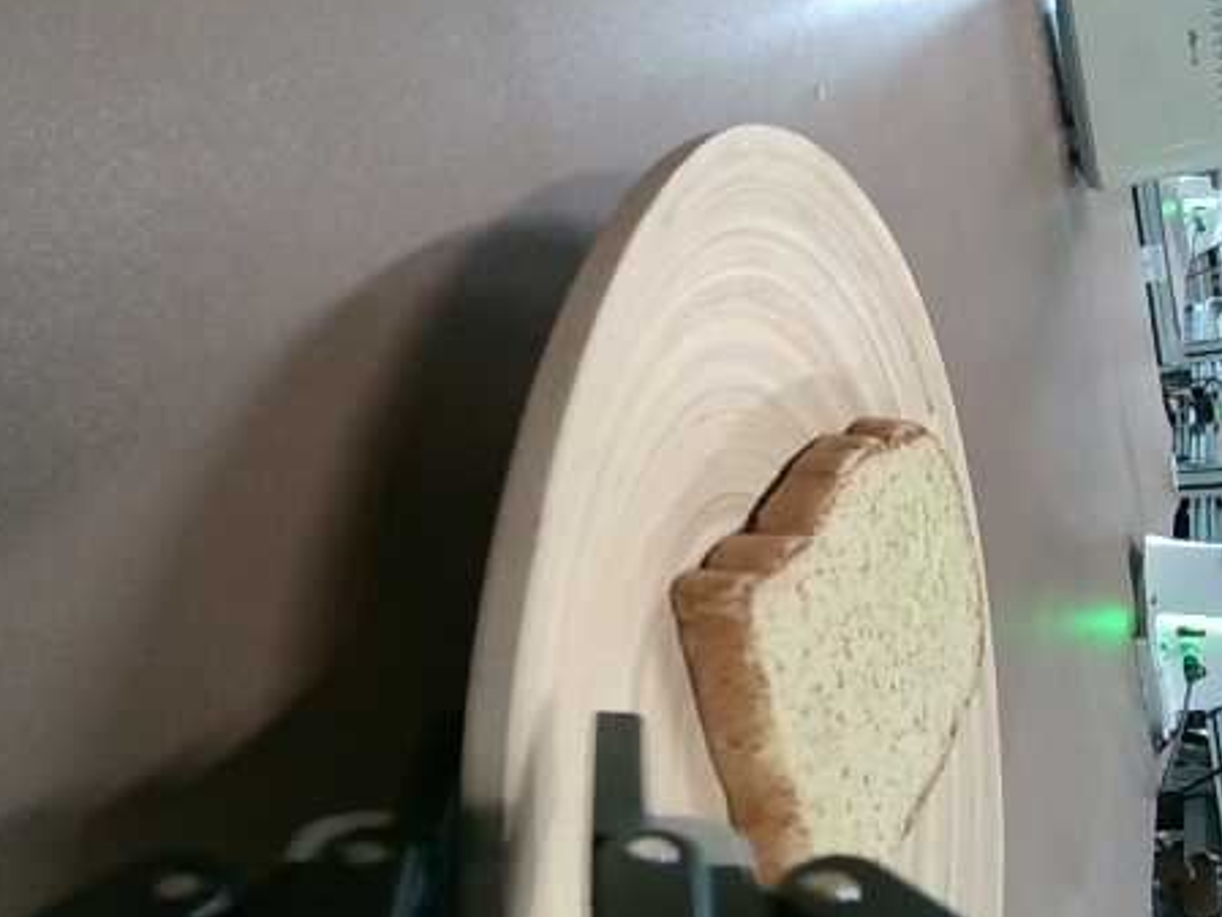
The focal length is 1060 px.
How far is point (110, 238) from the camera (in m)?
0.154
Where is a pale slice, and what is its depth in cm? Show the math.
Pixel: (834, 621)
Edges: (797, 457), (892, 854)
Size in pixels = sqrt((892 - 797)^2 + (854 - 457)^2) = 408 px
True size: about 11.1 cm
Depth = focal length * true size / size in pixels = 1060 * 11.1 / 408 = 28.8 cm
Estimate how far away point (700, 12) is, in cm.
34.0
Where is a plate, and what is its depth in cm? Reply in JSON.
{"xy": [744, 311], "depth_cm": 25.2}
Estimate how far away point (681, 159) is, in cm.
20.1
